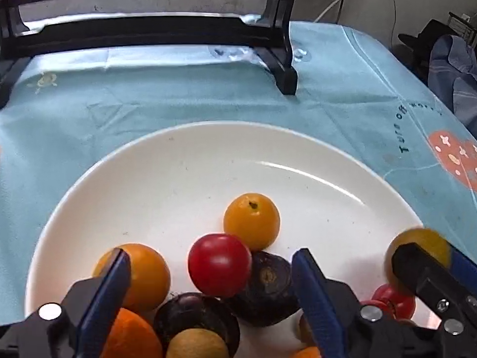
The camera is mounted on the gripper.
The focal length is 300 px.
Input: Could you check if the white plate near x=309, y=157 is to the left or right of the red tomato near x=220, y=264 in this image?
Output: right
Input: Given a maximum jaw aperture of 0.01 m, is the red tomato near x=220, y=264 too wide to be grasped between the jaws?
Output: yes
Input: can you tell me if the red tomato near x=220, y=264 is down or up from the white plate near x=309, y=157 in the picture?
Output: down
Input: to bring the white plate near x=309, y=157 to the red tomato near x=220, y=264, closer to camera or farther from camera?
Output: closer
